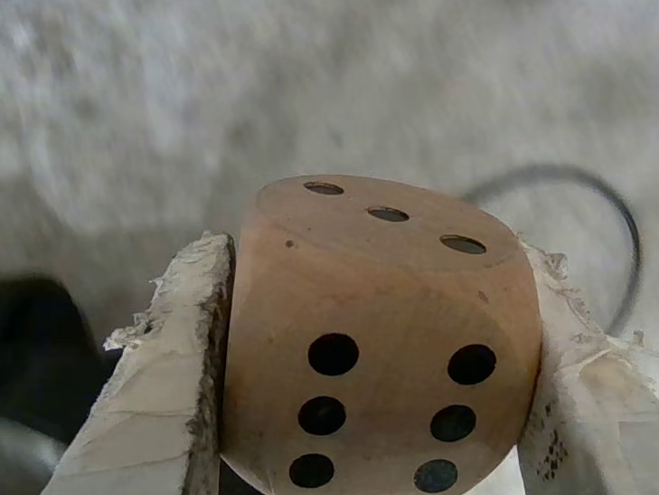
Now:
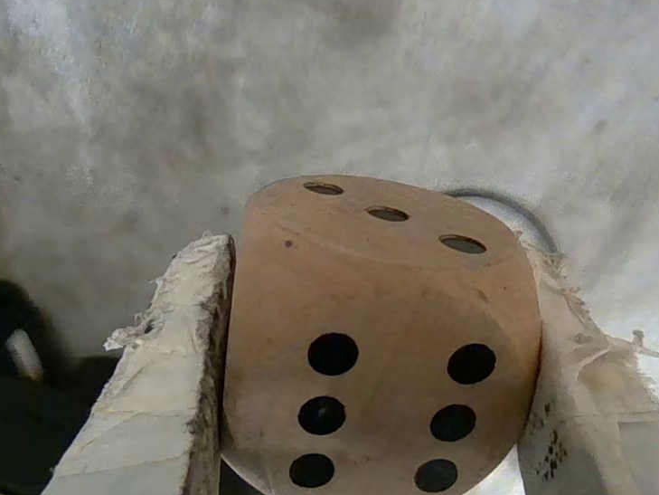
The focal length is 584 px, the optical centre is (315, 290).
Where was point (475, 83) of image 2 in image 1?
[609, 62]
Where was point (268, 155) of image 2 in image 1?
[397, 88]
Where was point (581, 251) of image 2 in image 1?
[658, 250]
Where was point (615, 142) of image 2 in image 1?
out of view
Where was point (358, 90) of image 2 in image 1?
[500, 44]
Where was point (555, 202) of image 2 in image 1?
[648, 196]
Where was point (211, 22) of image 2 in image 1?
out of view
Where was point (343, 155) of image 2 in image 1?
[467, 104]
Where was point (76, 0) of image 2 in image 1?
out of view
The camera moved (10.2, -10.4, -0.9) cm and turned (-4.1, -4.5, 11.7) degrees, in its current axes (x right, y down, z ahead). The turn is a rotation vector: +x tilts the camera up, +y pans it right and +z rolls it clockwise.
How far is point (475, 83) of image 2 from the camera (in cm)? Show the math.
Same point in image 1: (609, 62)
Lens distortion: small
Corrected for the turn = (609, 62) rotated by (4.1, 4.5, -11.7) degrees = (619, -63)
Disparity in y = -63 - 83 = -146 px
Pixels from centre = -63 - 290 = -353 px
Depth = (focal length * move down - pixels from centre * move ahead) / disparity = (584 * (-10.4) - (-353) * (-0.9)) / (-146) = (-6073.6 - 317.7) / (-146) = -6391.3 / (-146) = 43.8 cm
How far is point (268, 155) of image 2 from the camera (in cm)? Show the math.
Same point in image 1: (397, 88)
Lens distortion: small
Corrected for the turn = (397, 88) rotated by (4.1, 4.5, -11.7) degrees = (398, 20)
Disparity in y = 20 - 155 = -135 px
Pixels from centre = 20 - 290 = -270 px
Depth = (focal length * move down - pixels from centre * move ahead) / disparity = (584 * (-10.4) - (-270) * (-0.9)) / (-135) = (-6073.6 - 243) / (-135) = -6316.6 / (-135) = 46.8 cm
